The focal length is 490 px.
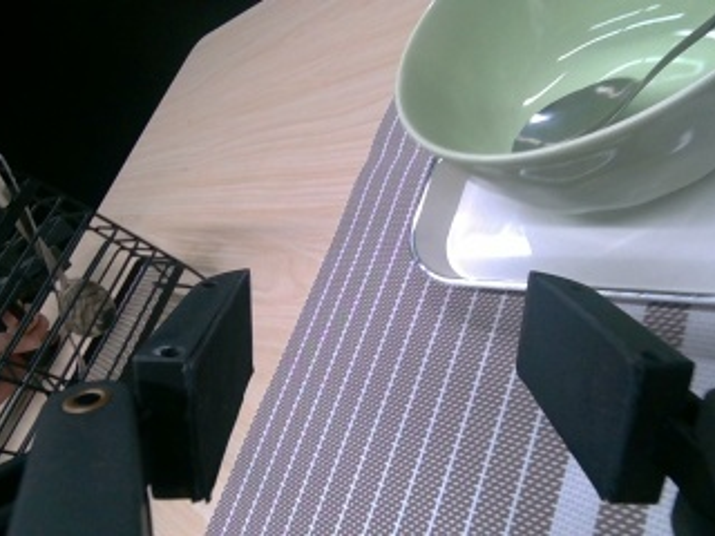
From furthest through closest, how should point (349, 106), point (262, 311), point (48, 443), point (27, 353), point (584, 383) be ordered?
point (27, 353) → point (349, 106) → point (262, 311) → point (584, 383) → point (48, 443)

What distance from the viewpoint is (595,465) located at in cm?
7.7

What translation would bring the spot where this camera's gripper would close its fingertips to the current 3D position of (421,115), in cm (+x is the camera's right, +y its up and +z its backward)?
(1.8, 6.2, -6.3)

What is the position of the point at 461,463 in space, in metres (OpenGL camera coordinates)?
(0.036, -0.069, -0.171)

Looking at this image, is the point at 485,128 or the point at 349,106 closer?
the point at 485,128

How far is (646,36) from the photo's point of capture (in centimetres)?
18.2

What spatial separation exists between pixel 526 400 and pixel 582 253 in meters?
0.056

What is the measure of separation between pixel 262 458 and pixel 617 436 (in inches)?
7.68

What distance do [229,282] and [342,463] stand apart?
0.449ft

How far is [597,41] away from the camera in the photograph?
0.192 meters

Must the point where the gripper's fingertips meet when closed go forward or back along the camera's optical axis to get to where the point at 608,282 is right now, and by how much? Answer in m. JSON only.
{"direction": "forward", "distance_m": 0.054}

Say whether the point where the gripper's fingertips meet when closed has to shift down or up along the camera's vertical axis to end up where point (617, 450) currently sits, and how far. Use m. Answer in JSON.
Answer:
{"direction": "down", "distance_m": 0.020}

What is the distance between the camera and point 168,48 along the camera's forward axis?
4.168ft

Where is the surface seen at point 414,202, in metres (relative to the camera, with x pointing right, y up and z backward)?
(0.029, 0.034, -0.249)

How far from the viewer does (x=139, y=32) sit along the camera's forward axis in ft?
3.977

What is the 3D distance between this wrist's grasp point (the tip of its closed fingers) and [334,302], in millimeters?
142

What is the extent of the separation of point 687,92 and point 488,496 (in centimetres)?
12.8

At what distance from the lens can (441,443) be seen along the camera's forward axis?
0.589 feet

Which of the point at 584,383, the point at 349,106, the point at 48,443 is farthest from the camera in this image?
the point at 349,106

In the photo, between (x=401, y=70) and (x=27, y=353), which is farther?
(x=27, y=353)

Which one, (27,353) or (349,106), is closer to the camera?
(349,106)

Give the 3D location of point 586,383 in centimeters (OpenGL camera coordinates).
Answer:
(3.7, -1.8, -7.9)

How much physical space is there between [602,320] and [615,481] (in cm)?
2.4

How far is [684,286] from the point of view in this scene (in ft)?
0.496

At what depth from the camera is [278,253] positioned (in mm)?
309

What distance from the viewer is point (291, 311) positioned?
27.2 centimetres

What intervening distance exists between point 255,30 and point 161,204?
0.793 feet
